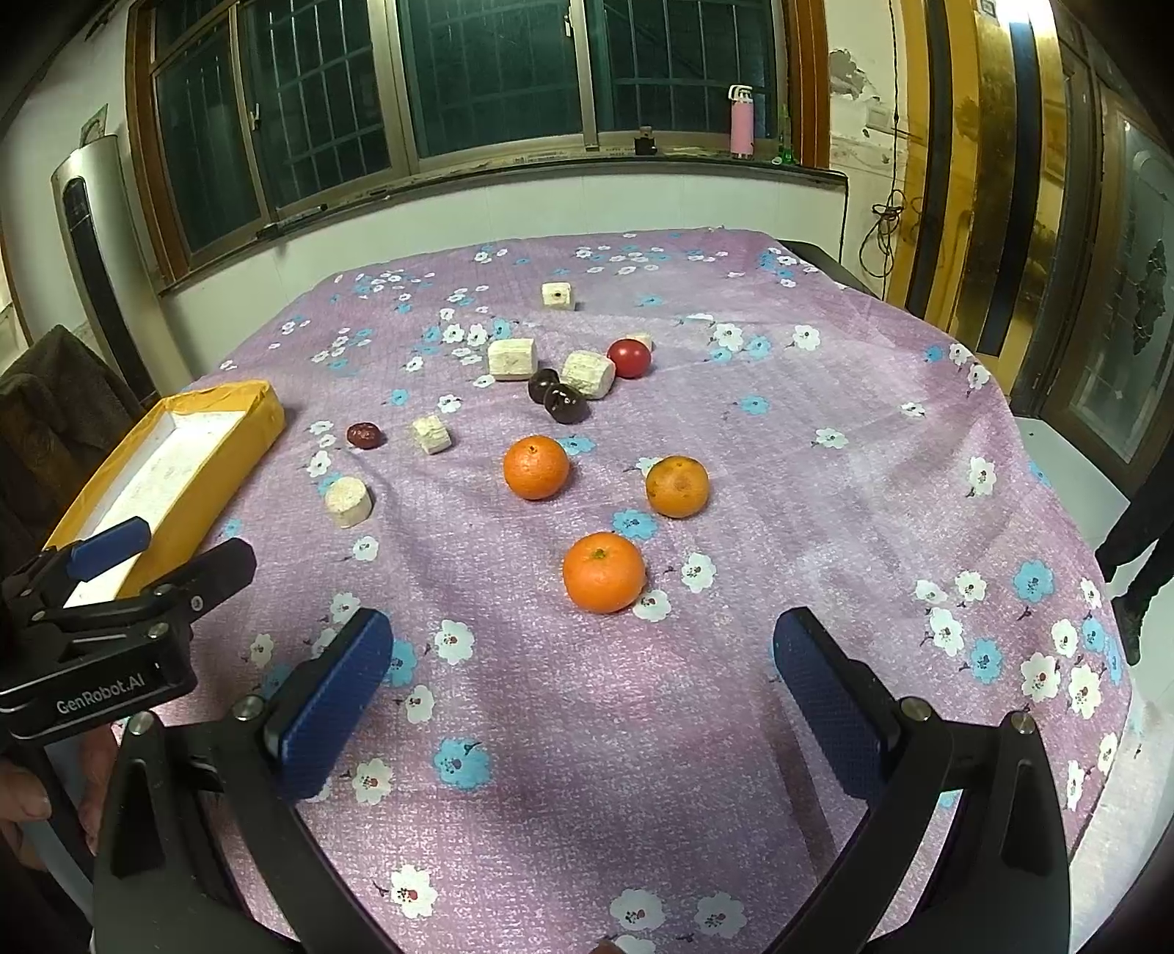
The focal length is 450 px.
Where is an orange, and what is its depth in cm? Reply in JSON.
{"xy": [601, 568], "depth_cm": 17.4}
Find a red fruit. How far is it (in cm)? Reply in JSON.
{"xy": [629, 356], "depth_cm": 30.1}
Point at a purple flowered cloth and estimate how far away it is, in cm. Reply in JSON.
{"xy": [548, 780], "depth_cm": 13.2}
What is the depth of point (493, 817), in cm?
12.2
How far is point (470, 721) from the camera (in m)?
0.150
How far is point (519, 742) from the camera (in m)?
0.143
